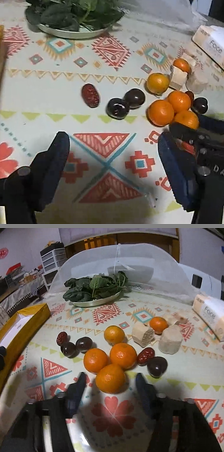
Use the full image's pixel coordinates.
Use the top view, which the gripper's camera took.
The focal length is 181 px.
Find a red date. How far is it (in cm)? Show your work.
Position in the image: (91, 95)
Edge pixels: (84, 84), (96, 107)
Size in the image = sqrt((96 - 84)^2 + (107 - 84)^2) = 26 px
Actual size: about 3.3 cm
Distance from the camera = focal length * actual size / size in the image = 181 * 3.3 / 26 = 23.0 cm
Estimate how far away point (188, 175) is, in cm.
7.1
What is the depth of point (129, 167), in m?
0.189
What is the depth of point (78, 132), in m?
0.202
